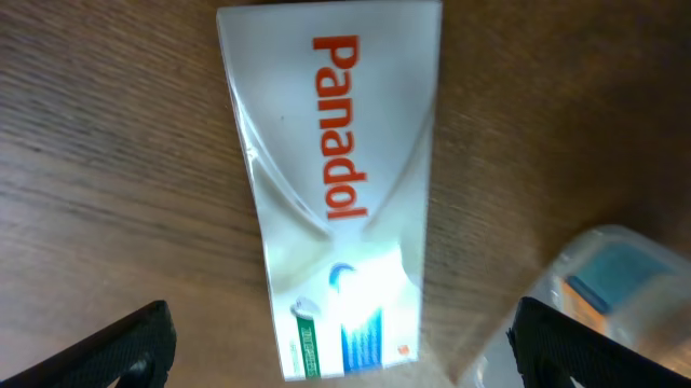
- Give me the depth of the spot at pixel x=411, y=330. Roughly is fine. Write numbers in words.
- one hundred twenty-four millimetres
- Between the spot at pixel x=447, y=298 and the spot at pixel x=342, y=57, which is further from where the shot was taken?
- the spot at pixel x=447, y=298
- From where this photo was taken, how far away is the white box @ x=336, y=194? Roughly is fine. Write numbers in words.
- ninety-five millimetres
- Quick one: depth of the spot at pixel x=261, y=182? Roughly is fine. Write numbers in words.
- ninety-two millimetres
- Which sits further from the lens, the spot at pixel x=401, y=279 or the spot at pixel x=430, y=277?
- the spot at pixel x=430, y=277
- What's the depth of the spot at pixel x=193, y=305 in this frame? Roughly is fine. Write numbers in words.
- one hundred thirty-seven millimetres
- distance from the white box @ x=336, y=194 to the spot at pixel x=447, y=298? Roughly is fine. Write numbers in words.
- eighty-six millimetres
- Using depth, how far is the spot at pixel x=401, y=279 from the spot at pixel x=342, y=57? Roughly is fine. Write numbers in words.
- sixty-nine millimetres
